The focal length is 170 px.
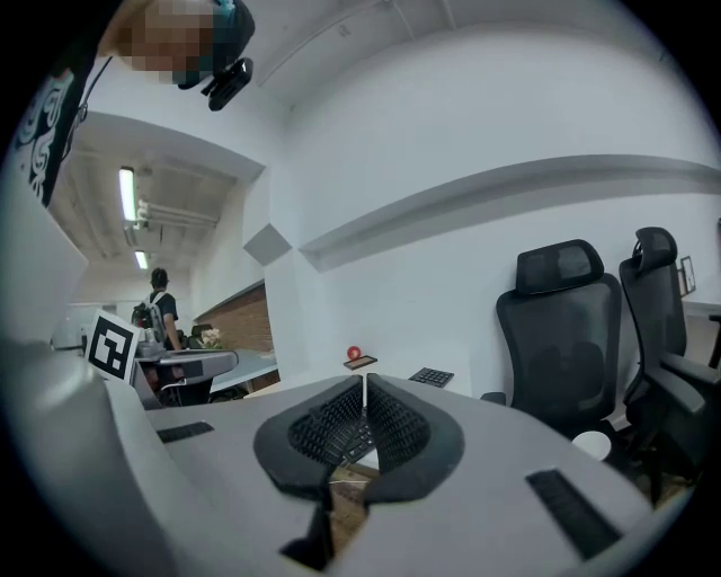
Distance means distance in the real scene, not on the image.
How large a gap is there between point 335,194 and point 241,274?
142.5 cm

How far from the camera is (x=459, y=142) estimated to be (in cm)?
56.6

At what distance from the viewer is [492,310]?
0.662m

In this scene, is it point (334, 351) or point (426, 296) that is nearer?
point (426, 296)

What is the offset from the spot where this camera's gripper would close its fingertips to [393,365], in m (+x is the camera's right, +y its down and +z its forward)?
(0.160, 0.329, 0.683)

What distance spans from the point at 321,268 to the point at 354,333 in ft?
1.617

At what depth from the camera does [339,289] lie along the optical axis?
1.085m

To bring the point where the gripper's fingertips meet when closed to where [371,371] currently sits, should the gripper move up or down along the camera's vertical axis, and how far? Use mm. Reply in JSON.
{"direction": "down", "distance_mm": 346}

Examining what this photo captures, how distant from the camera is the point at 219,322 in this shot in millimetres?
2449

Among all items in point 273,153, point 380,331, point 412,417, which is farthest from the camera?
point 273,153

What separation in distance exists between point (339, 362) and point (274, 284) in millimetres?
718

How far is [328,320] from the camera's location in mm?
1129

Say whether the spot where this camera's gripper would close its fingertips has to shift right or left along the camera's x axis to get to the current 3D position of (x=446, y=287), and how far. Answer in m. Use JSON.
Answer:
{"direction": "right", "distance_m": 0.411}

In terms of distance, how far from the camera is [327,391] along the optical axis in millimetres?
85

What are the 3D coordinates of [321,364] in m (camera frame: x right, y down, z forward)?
(-0.252, 0.469, 0.980)

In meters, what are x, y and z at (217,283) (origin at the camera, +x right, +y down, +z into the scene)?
(-2.180, -0.074, 2.114)

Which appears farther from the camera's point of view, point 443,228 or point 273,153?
point 273,153

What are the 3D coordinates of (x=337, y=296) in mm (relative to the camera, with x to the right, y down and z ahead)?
(-164, 56, 1093)

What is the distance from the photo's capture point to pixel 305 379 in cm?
79.0

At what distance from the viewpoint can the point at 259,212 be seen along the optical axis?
1003 mm

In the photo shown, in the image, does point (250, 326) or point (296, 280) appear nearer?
point (296, 280)

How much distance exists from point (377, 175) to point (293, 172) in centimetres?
75.8

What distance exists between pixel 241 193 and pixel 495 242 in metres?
2.714

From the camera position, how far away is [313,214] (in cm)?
98.1

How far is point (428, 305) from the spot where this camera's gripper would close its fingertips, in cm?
78.3

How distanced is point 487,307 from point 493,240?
1.016 ft

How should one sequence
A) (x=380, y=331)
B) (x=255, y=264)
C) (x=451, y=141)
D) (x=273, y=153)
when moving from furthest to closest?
(x=255, y=264) > (x=273, y=153) > (x=380, y=331) > (x=451, y=141)
